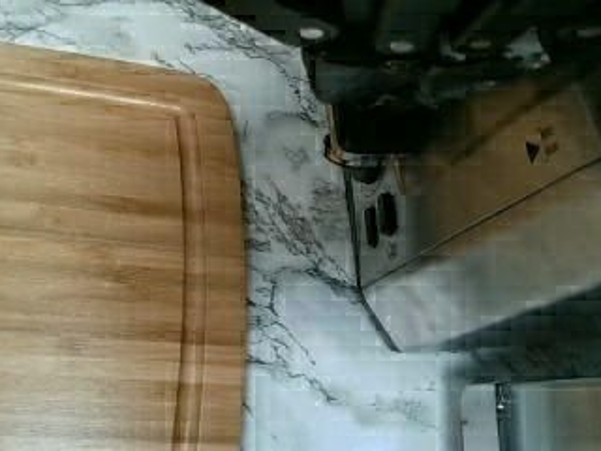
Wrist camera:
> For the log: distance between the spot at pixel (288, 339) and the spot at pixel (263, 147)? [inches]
Approximately 3.7 inches.
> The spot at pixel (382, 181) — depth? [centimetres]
Approximately 22.6 centimetres.
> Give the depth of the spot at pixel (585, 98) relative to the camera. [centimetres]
Approximately 13.1 centimetres.
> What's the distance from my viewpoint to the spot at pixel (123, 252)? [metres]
Approximately 0.235 metres.
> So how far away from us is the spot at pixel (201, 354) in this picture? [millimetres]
Approximately 234 millimetres.
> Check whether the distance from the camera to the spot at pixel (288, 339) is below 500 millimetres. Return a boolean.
True
